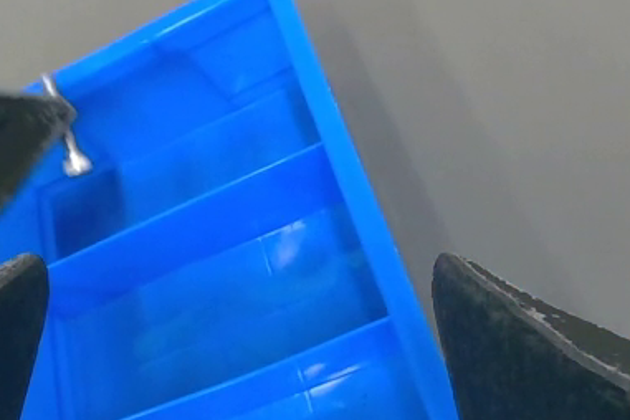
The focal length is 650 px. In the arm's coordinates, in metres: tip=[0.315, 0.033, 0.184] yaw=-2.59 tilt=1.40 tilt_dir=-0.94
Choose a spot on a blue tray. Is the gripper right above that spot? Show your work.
Blue tray: pixel (238, 410)
Where the gripper would land: (391, 396)
Offset right in the picture ~ -0.070 m
Offset up in the picture ~ -0.003 m
Picture right, in the arm's axes = (cos(yaw), sin(yaw)) = (cos(-2.59), sin(-2.59)) = (-0.852, -0.524)
Picture up, in the arm's axes = (-sin(yaw), cos(yaw)) = (0.524, -0.852)
Move = offset right * picture right + offset up * picture up = -0.070 * (-0.852, -0.524) + (-0.003) * (0.524, -0.852) = (0.058, 0.039) m
Target = tip + move = (0.315, 0.033) + (0.058, 0.039) = (0.373, 0.072) m
Length of the move = sqrt(0.058**2 + 0.039**2) = 0.070 m
Lined up (within 0.02 m)? 0.070 >= 0.02, so no
